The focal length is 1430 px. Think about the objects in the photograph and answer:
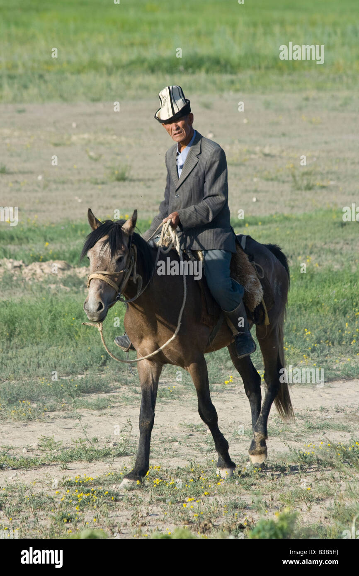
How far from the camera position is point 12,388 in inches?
646

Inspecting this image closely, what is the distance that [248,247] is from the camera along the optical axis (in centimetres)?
1366

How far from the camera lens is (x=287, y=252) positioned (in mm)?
26547

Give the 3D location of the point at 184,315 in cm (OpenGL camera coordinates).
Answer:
(4, -22, -1148)

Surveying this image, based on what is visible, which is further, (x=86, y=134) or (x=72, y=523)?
(x=86, y=134)

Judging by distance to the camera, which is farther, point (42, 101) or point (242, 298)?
point (42, 101)

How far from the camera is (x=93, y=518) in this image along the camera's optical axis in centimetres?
1047

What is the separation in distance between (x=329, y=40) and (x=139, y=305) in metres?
70.3

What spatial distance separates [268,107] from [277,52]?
758 inches

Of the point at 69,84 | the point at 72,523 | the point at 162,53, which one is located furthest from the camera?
the point at 162,53

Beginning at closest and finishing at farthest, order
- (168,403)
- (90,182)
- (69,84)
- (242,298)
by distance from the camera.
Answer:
(242,298)
(168,403)
(90,182)
(69,84)

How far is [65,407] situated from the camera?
15727 millimetres

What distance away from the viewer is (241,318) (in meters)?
12.4

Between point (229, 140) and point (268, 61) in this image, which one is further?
point (268, 61)

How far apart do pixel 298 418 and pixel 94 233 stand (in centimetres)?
559

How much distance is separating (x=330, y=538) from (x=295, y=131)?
41.1 metres

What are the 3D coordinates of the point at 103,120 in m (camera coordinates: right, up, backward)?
(-2.70, 5.96, -51.03)

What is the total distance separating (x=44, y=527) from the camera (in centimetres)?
1010

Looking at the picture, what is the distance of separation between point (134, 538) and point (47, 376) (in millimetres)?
7758

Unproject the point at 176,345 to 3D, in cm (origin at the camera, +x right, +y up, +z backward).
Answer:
(-2, -46, -1137)

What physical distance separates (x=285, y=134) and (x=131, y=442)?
3568cm

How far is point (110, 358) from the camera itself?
18344mm

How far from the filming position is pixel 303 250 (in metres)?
27.0
